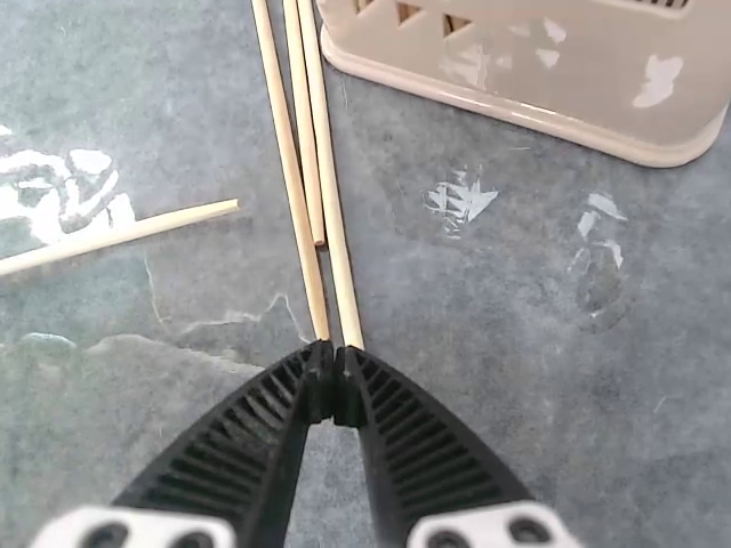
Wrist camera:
(1) Find the depth of pixel (644, 195).
Options: 10.4 in | 6.7 in
Solution: 6.7 in
(2) Find the depth of pixel (556, 481).
Options: 2.6 in | 3.9 in | 1.7 in | 5.7 in
Solution: 5.7 in
(3) Find the depth of the single chopstick at pixel (114, 234).
Options: 7.7 in | 27.8 in | 18.1 in | 11.8 in
Solution: 7.7 in
(4) Find the depth of pixel (362, 111).
Options: 3.5 in | 5.2 in | 11.5 in | 7.7 in
Solution: 7.7 in
(5) Find the depth of pixel (55, 436).
Options: 6.8 in | 12.0 in | 3.8 in | 21.4 in
Solution: 6.8 in
(6) Find the depth of pixel (368, 78).
Options: 5.3 in | 11.4 in | 16.7 in | 7.8 in
Solution: 7.8 in
(7) Which object has the greater depth, pixel (302, 107) or pixel (529, 258)?
Options: pixel (302, 107) | pixel (529, 258)
Solution: pixel (302, 107)
